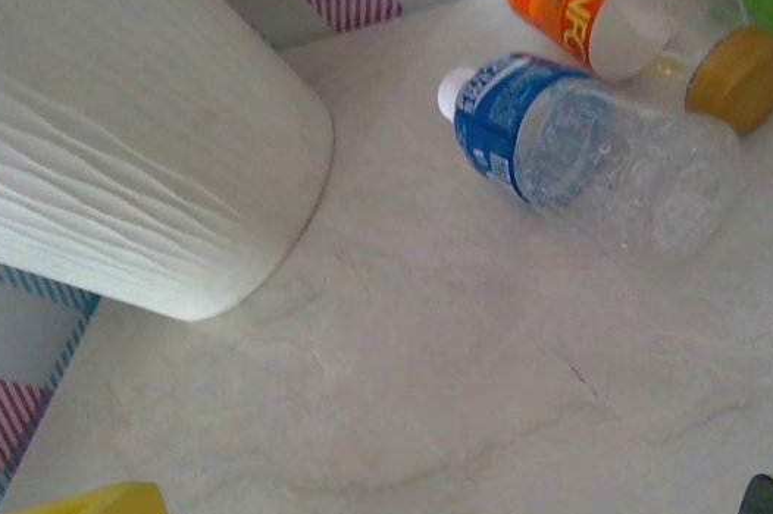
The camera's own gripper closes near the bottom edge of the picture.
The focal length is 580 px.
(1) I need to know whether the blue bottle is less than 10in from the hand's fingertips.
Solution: yes
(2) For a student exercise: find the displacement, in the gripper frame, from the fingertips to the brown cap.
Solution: 4.4in right, then 1.9in up, then 6.6in forward
